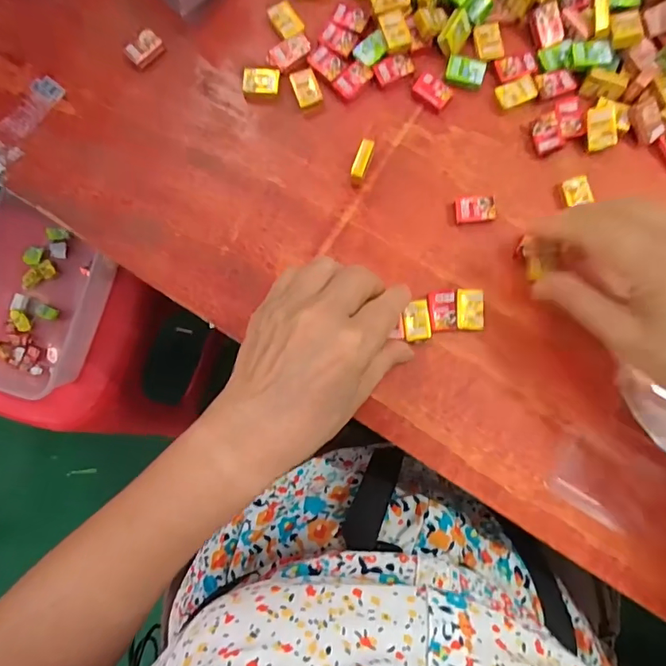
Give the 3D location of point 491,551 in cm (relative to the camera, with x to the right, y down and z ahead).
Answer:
(11.2, 15.5, 32.8)

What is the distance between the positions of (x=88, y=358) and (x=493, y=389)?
52.9 centimetres

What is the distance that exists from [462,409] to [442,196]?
0.469 ft

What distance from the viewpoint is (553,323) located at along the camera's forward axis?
0.985 feet

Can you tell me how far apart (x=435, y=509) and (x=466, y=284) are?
0.159 meters

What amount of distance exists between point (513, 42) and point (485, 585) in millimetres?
357

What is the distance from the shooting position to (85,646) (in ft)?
0.744

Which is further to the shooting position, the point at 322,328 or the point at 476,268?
the point at 476,268

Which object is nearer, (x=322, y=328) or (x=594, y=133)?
(x=322, y=328)

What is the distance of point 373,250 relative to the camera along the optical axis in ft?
1.024

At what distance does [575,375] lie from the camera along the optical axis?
0.296 metres

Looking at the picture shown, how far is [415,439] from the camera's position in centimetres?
29.8

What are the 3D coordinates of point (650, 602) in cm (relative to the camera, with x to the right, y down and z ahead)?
(19.2, 16.3, 27.9)

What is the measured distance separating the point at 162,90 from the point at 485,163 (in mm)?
234

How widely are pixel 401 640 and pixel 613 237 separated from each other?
0.214 meters

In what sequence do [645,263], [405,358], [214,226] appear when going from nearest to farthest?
[645,263] → [405,358] → [214,226]

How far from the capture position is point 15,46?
13.15 inches

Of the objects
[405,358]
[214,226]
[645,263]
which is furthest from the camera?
[214,226]

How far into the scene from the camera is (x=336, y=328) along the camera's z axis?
22.8 centimetres

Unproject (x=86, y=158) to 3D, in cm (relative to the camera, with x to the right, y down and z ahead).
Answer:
(-17.5, -12.4, 32.8)

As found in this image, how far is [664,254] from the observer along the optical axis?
0.668 feet

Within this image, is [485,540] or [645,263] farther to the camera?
[485,540]

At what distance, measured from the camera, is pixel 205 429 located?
0.784ft
